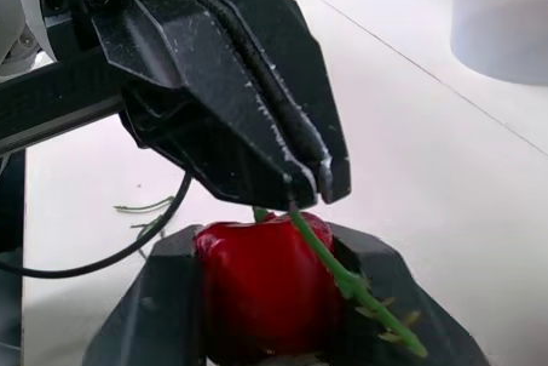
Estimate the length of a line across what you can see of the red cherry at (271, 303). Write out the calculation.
Physical size: about 2.2 cm
Edge pixels: (262, 222), (279, 362)
Size in the image = sqrt((279 - 262)^2 + (362 - 222)^2) = 141 px
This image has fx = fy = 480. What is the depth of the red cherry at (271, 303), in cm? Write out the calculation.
Depth = focal length * physical size / size in the image = 480 * 2.2 / 141 = 7.5 cm
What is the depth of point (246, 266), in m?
0.073
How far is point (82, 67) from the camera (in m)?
0.114
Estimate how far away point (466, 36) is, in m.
0.428
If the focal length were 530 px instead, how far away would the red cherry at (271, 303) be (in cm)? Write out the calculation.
Depth = focal length * physical size / size in the image = 530 * 2.2 / 141 = 8.3 cm
